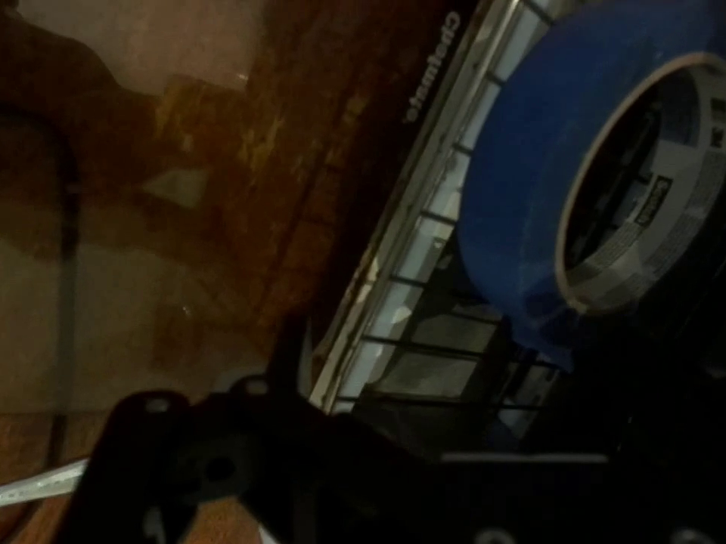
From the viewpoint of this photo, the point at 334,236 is 0.23 metres away.
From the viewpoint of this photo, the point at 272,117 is 0.19 metres away.
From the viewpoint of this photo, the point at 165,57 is 0.17 metres away.
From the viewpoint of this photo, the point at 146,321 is 0.20 metres away.
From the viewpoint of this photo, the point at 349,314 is 0.20 metres away.
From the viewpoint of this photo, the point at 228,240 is 0.20 metres away.
